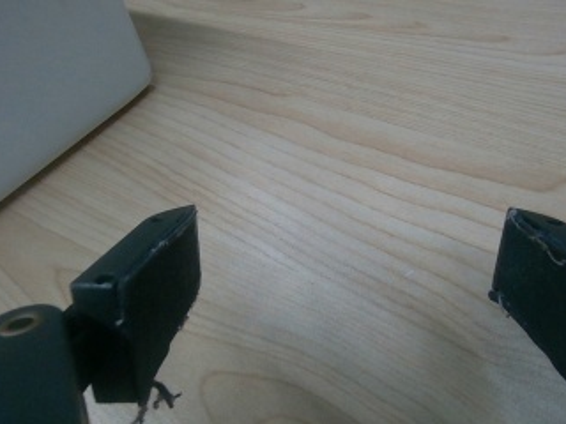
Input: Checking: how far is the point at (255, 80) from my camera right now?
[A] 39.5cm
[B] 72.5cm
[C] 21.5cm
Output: C
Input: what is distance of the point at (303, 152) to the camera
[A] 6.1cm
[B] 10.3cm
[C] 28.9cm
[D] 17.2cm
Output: D
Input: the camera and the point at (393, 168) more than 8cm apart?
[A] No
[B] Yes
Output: B
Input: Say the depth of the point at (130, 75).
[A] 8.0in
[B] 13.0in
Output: A
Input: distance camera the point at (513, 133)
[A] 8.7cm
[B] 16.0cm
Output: B
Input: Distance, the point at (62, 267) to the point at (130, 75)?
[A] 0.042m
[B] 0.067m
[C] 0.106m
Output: C
